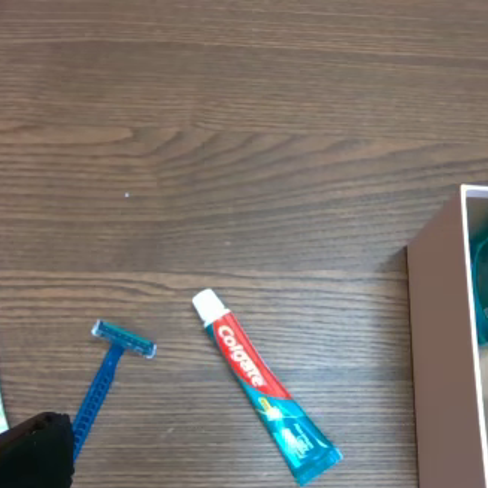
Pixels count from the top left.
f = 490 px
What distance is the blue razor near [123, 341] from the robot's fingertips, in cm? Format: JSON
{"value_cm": 25.3}
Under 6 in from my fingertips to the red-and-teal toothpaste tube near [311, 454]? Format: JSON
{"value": false}
